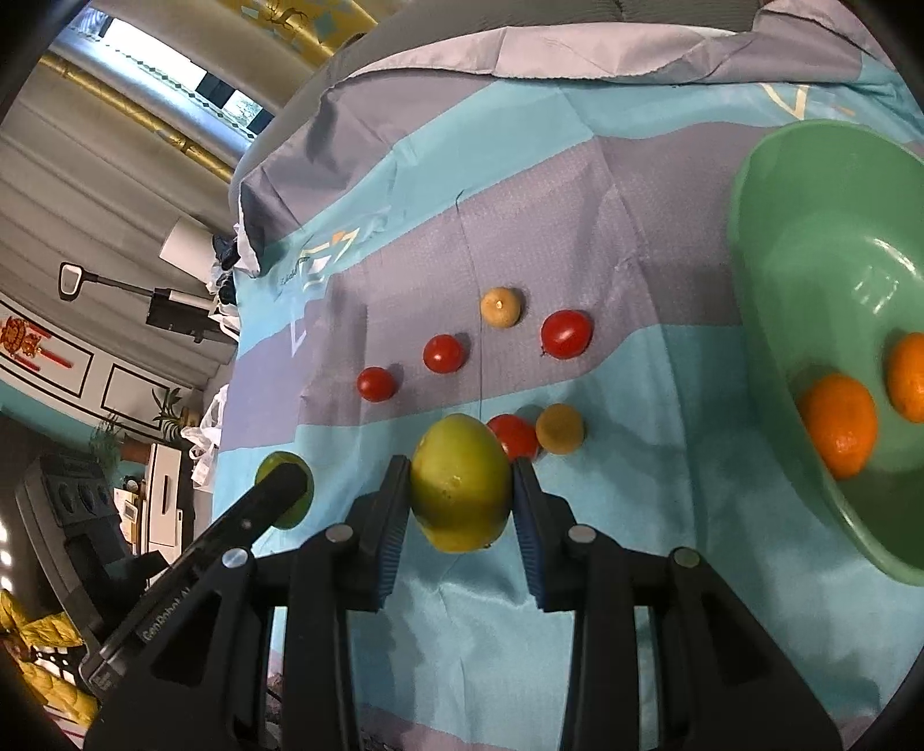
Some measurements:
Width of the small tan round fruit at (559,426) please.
1.0 inches

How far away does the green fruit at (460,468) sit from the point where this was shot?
4.1 inches

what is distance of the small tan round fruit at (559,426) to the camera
6.7 inches

